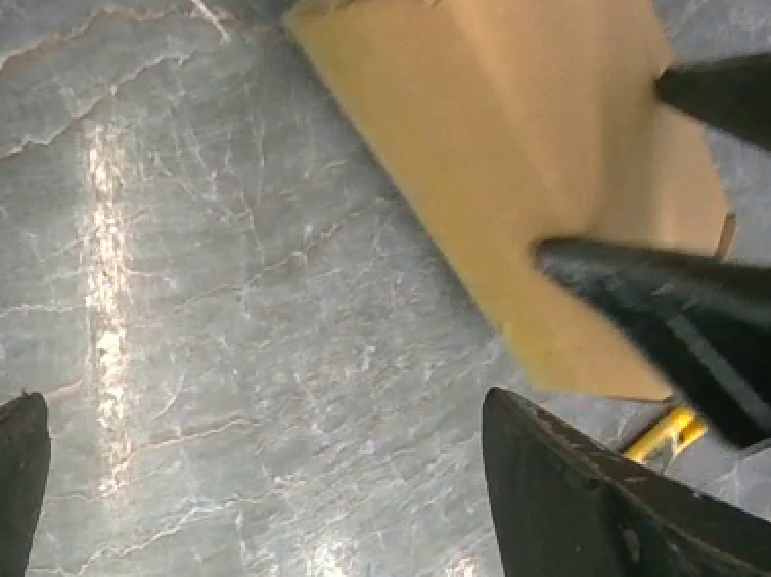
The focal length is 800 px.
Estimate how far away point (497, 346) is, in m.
0.340
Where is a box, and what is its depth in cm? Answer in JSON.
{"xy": [481, 29], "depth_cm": 19.7}
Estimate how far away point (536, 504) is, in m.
0.116
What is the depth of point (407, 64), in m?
0.212
